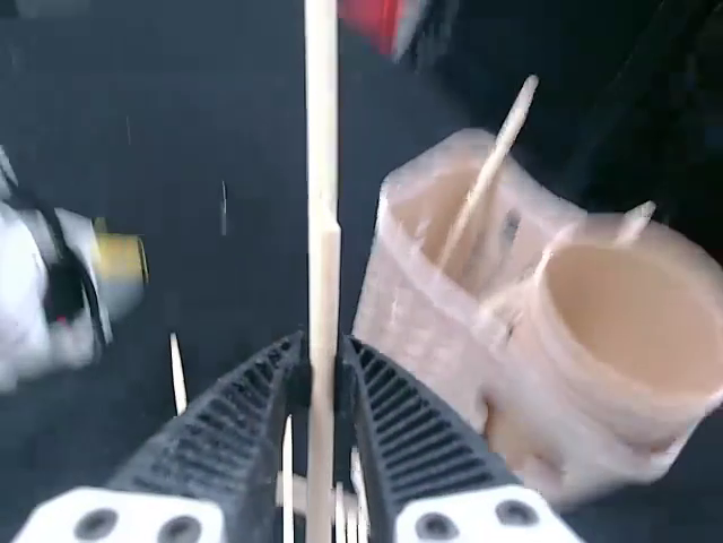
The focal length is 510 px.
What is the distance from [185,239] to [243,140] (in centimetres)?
10.5

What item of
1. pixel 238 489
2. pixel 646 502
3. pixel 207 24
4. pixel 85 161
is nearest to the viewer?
pixel 238 489

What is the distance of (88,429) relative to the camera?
0.991ft

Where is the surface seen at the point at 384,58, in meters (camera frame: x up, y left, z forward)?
(0.203, -0.029, 0.504)

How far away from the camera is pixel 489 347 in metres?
0.220

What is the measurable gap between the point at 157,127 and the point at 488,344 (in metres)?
0.336

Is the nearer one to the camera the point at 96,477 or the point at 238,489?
the point at 238,489

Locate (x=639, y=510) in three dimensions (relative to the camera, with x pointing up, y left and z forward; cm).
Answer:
(-14.9, -17.3, 31.1)

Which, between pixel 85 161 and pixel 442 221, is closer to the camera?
pixel 442 221

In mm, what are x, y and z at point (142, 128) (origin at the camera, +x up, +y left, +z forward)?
(112, 174, 423)

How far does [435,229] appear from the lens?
0.281m

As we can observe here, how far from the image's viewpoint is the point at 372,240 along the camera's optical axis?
0.392 metres

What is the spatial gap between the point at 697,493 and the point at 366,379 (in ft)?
1.047

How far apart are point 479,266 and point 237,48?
0.341m

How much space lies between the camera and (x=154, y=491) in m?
0.080

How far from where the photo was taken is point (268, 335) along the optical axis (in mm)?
343

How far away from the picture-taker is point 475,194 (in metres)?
0.270

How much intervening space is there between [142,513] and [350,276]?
0.995 ft

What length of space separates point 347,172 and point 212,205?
0.111 meters

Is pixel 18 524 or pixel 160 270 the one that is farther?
pixel 160 270

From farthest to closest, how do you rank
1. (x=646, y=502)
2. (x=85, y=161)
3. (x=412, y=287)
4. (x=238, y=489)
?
(x=85, y=161), (x=646, y=502), (x=412, y=287), (x=238, y=489)

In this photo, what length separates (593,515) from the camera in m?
0.307

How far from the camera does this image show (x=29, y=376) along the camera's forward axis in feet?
1.027
